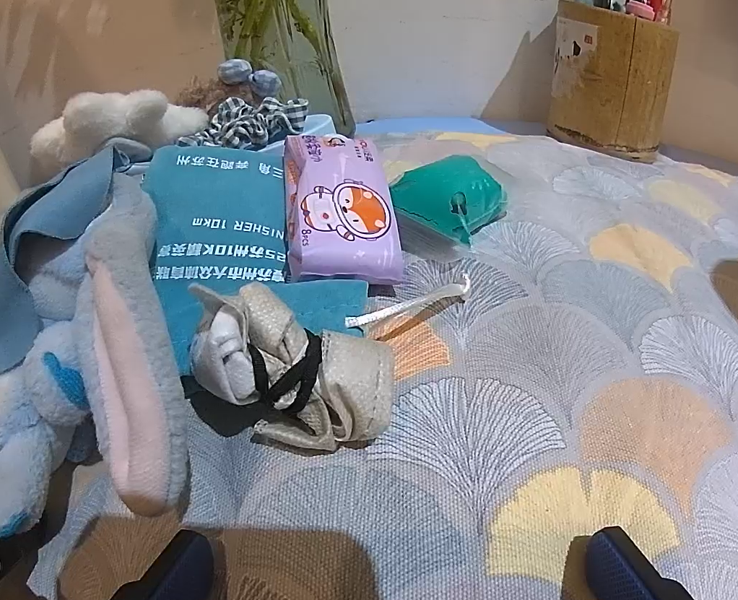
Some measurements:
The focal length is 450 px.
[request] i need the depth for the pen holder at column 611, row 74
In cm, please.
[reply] Estimated at 25.3 cm.
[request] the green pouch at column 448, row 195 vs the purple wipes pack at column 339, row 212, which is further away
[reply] Probably the green pouch.
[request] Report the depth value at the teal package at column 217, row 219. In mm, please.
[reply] Approximately 172 mm.
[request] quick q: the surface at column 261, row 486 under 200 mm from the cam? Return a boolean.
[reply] True
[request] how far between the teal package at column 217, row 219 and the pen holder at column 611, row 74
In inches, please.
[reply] I get 10.7 in.
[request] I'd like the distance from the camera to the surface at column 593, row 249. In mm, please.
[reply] Its depth is about 192 mm.
